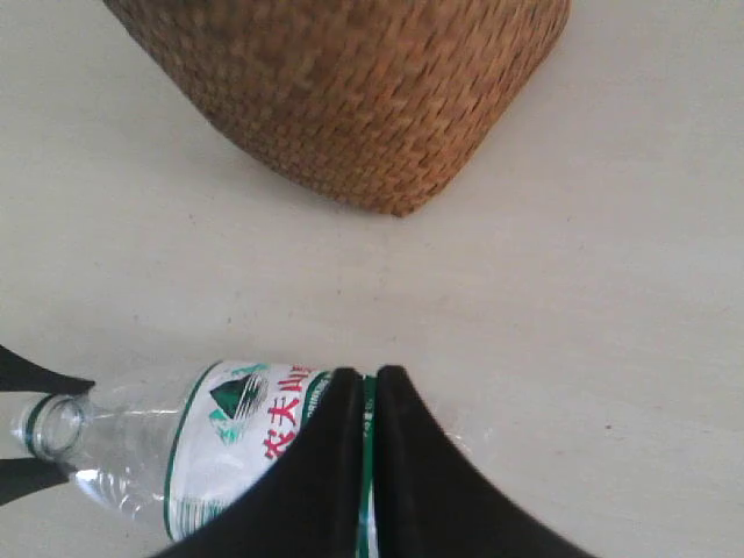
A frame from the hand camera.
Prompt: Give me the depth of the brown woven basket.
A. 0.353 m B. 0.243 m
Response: B

